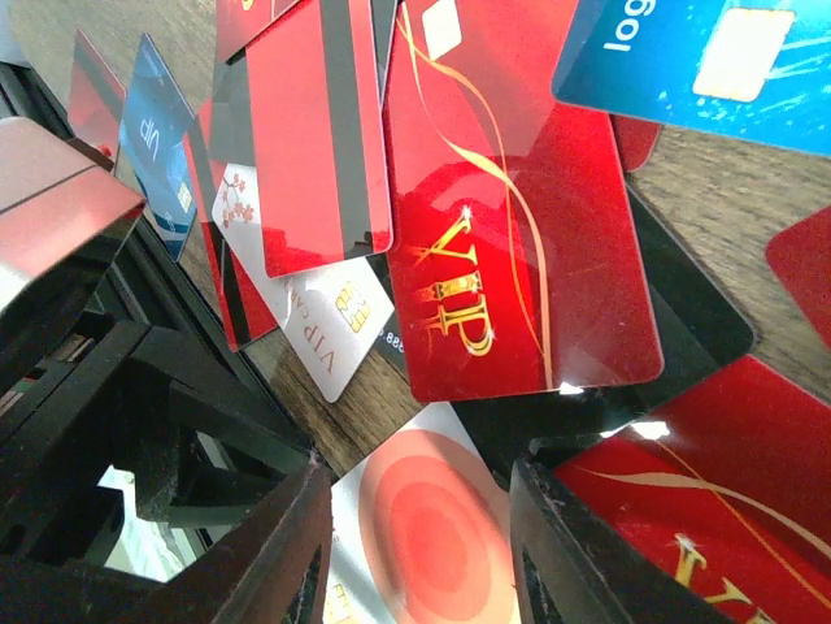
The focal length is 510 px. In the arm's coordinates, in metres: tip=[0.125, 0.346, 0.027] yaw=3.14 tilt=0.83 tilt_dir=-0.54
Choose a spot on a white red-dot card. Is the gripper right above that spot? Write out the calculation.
White red-dot card: pixel (431, 536)
Where the gripper would land: (473, 472)
Gap right in the image ≈ -0.012 m
Gap up in the image ≈ -0.018 m
Image right, in the arm's axes = (cos(yaw), sin(yaw)) = (cos(3.14), sin(3.14)) = (-1.000, 0.002)
Image up, in the arm's axes = (-sin(yaw), cos(yaw)) = (-0.002, -1.000)
Move = gap right × image right + gap up × image up = -0.012 × (-1.000, 0.002) + (-0.018) × (-0.002, -1.000) = (0.012, 0.018) m
New position = tip + move = (0.125, 0.346) + (0.012, 0.018) = (0.137, 0.364) m
Length of the move = √(0.012² + 0.018²) = 0.022 m
Lined up (within 0.02 m)? 0.022 ≥ 0.02, so no
